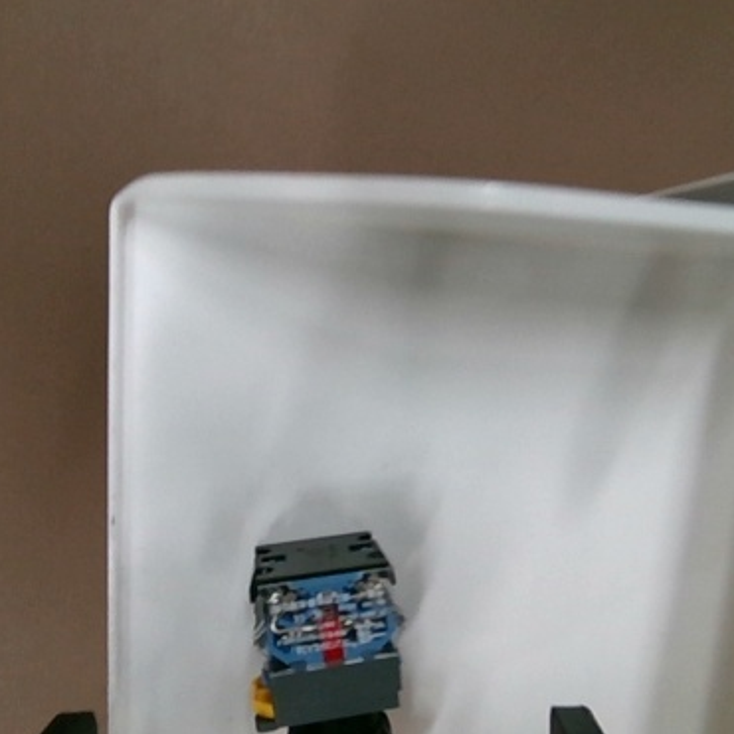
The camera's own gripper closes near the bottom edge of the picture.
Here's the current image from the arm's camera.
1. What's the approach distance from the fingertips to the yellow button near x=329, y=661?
20 mm
